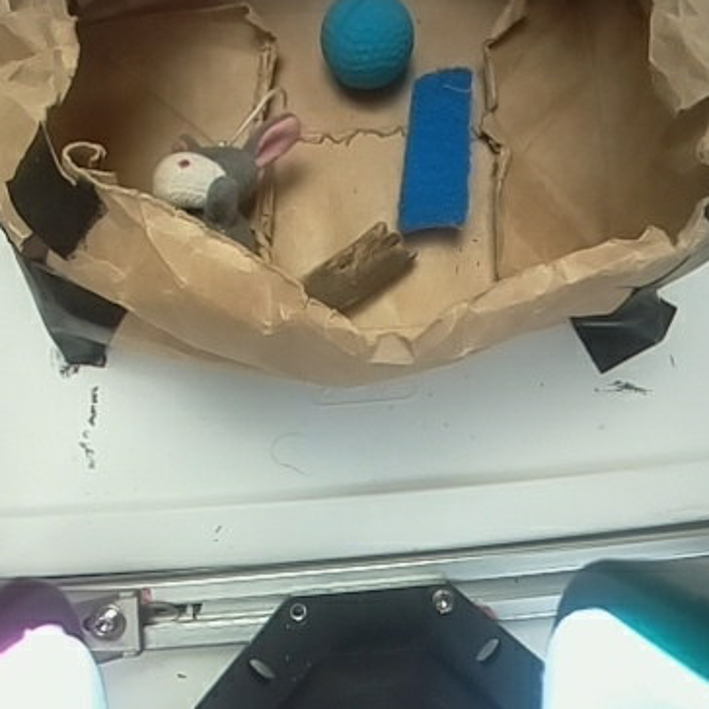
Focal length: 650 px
Input: If a robot misplaced the bunny onto the sponge's location, which direction in the image fixes it, right or left?
Output: left
Input: Which way, right or left in the camera's view, would the ball move if kicked on the side turned away from the bunny?
Output: left
